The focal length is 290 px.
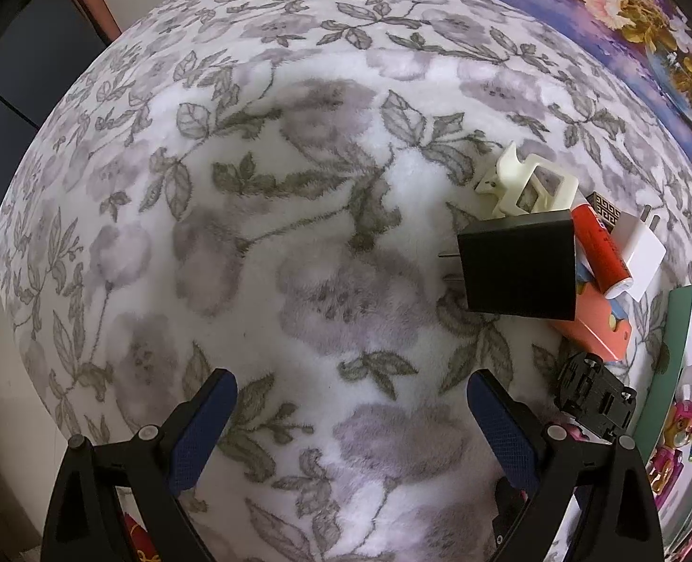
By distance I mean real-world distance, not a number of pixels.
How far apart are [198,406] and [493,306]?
12.2 cm

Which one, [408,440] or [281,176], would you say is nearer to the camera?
[408,440]

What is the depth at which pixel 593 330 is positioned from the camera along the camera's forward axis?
0.110 metres

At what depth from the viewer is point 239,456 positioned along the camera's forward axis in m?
0.126

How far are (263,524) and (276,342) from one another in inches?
4.35

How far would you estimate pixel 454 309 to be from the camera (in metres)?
0.136

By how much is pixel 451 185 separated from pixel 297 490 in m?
0.185

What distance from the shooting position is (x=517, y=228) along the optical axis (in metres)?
0.097

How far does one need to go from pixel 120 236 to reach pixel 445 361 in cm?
21.5

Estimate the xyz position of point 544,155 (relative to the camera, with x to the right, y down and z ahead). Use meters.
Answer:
(0.136, -0.088, 0.152)

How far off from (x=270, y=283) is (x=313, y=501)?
11.8 cm

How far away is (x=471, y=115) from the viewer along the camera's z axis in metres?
0.158

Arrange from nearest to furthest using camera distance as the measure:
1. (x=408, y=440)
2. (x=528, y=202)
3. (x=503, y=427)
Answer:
(x=503, y=427) < (x=408, y=440) < (x=528, y=202)

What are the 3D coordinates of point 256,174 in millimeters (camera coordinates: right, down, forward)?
(-52, -61, 153)

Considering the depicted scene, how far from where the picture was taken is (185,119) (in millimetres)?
166

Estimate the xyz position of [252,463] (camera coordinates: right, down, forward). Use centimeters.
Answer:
(-4.9, 9.5, 12.5)

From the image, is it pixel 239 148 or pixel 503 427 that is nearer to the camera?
pixel 503 427

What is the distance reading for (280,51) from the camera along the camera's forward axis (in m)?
0.177

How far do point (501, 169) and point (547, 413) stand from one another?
0.135 metres

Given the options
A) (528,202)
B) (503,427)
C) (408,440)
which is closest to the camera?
(503,427)

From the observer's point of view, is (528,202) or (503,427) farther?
(528,202)

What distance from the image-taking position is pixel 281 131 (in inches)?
6.23

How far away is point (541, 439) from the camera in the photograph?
0.197 feet
